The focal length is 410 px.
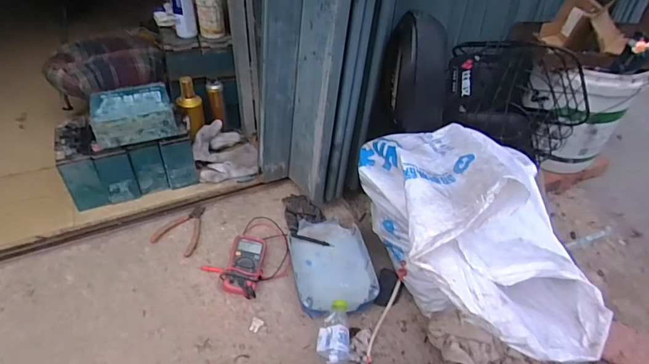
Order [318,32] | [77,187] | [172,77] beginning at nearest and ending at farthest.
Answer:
[318,32], [77,187], [172,77]

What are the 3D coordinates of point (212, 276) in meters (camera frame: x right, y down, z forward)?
(-0.257, 0.216, 0.938)

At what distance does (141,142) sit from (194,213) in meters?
0.215

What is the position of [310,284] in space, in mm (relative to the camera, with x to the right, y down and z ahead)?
(-32, 240, 954)

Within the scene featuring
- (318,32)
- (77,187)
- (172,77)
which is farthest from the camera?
(172,77)

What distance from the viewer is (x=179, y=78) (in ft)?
3.750

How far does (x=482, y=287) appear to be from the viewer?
0.587 m

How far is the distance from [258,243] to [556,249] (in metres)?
0.615

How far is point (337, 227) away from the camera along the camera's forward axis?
1044 mm

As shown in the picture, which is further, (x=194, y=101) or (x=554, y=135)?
(x=194, y=101)

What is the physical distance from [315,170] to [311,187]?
0.219ft

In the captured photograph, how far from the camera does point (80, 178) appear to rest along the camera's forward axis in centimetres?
98.5

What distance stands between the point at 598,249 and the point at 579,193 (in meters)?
0.225

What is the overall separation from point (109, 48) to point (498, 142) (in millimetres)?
1190

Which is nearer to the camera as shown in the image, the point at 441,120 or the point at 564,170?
the point at 441,120

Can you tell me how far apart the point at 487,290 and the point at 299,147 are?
1.981ft

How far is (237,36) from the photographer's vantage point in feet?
3.714

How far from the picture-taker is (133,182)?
1.060 meters

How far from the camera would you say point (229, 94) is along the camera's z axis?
4.215 ft

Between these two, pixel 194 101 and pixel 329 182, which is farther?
pixel 194 101

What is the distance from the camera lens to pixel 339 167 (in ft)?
3.363

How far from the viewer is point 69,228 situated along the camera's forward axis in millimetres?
1001

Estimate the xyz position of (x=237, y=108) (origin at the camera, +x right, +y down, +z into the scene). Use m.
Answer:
(-0.276, -0.235, 1.309)
